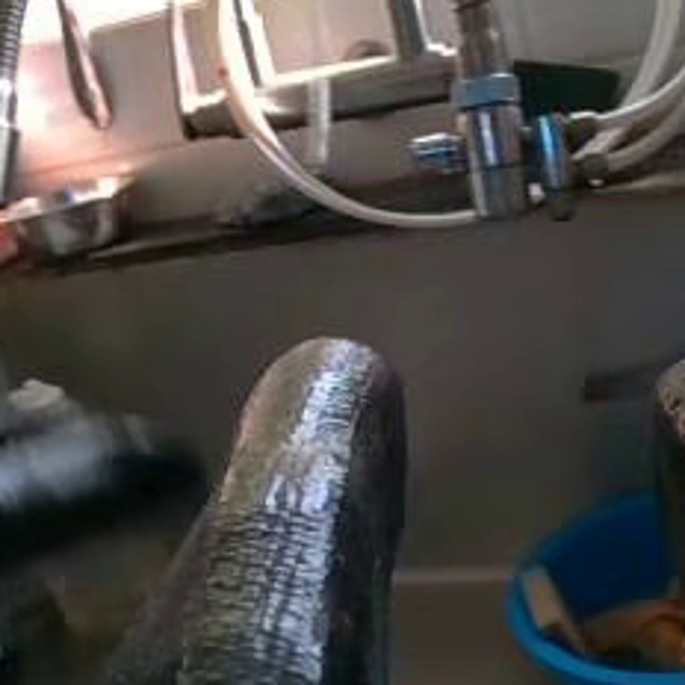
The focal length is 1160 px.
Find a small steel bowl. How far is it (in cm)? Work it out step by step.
Pixel: (63, 222)
Edge pixels: (14, 236), (123, 209)
Size in pixels = √((123 − 14)² + (236 − 209)²) = 112 px
Physical size ≈ 7.3 cm
Distance from the camera = focal length × physical size ÷ size in pixels = 1160 × 7.3 ÷ 112 = 75.6 cm
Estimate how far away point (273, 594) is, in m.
0.065
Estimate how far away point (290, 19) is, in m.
0.661
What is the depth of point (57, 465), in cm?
27.1
